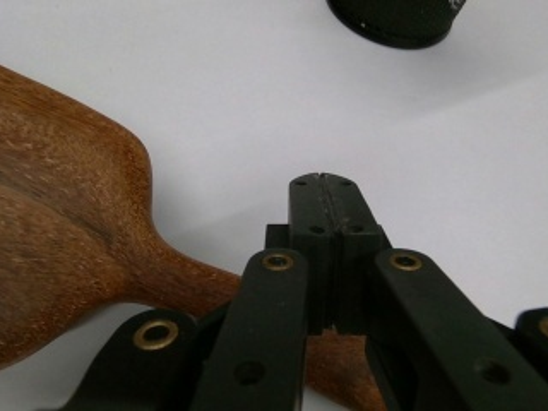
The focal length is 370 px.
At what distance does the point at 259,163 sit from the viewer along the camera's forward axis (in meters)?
0.163

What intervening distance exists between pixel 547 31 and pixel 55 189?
31.2 cm

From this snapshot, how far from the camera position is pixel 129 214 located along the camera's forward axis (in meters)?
0.107

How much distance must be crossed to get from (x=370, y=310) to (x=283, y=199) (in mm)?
85

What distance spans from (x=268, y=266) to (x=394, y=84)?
0.537 ft

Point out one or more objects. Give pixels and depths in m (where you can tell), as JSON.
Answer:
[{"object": "handle", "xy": [189, 286], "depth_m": 0.107}, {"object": "mesh cup", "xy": [389, 21]}]

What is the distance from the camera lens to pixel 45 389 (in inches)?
4.51

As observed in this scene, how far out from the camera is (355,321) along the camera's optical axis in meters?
0.082

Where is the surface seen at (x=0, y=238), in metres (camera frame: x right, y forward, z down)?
(-0.067, 0.095, 0.008)

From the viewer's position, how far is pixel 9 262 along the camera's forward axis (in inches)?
3.69

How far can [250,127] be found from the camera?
0.564 feet

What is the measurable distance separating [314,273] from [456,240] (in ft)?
0.345

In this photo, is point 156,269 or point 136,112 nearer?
point 156,269

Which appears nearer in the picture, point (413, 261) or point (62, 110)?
point (413, 261)

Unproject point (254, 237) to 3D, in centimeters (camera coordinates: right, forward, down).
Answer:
(-0.8, 14.7, 1.2)

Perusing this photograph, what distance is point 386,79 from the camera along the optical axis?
0.201 m

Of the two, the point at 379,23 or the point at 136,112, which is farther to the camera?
the point at 379,23

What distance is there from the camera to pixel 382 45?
0.702ft
